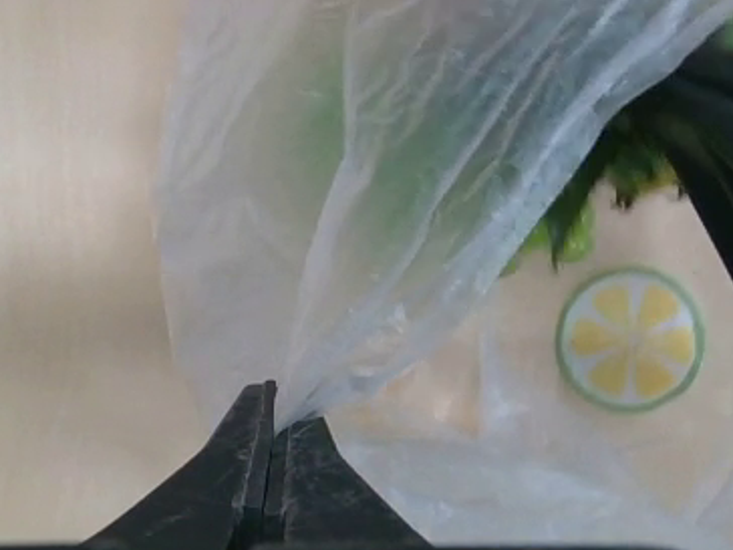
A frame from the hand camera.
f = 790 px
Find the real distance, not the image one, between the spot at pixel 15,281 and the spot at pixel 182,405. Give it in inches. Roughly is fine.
The distance is about 3 inches.
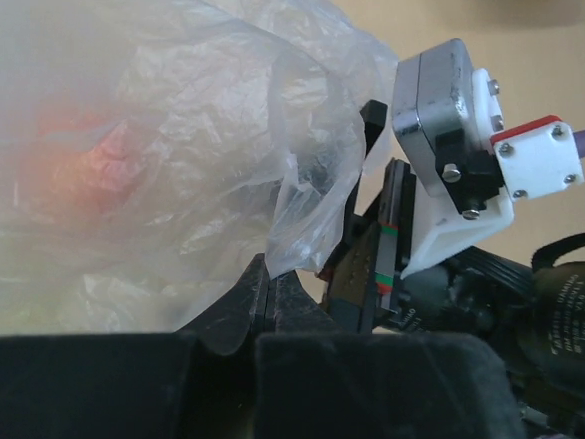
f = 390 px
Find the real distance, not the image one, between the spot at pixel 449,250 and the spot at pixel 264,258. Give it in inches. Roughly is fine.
The distance is about 3 inches.
